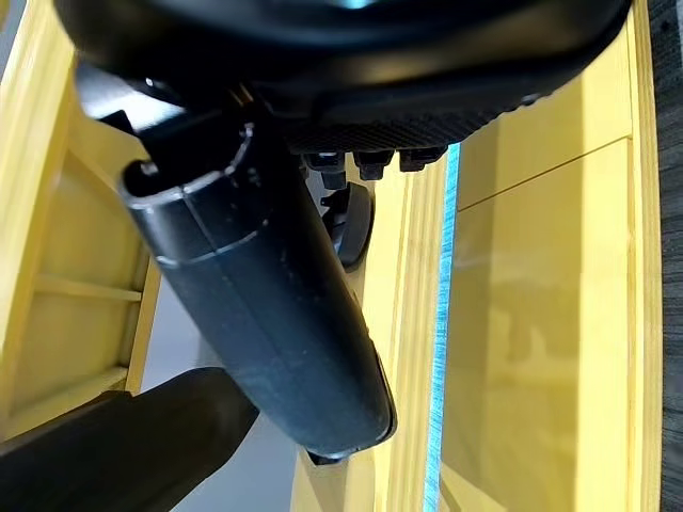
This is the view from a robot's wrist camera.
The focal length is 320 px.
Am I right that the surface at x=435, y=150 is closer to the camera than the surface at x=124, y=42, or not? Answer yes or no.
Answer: No
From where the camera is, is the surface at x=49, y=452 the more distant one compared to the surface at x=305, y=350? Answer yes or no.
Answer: Yes
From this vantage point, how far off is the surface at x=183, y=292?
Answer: About 56 mm
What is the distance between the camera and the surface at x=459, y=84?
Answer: About 49 mm
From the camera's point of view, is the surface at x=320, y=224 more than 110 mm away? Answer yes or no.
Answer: No
